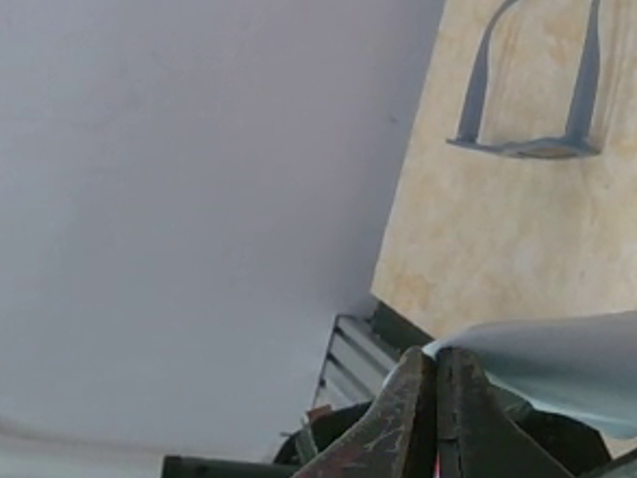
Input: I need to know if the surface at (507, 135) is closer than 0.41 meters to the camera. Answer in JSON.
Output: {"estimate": false}
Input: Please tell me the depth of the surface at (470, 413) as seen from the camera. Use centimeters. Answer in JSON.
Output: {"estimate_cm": 10.6}
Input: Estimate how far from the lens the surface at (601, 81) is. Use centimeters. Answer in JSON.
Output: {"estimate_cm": 56.8}
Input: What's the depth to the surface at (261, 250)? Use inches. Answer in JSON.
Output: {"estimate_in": 34.2}
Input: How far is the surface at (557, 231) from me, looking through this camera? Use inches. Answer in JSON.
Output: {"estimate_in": 23.1}
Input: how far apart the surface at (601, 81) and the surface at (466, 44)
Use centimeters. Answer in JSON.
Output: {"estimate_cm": 21.3}
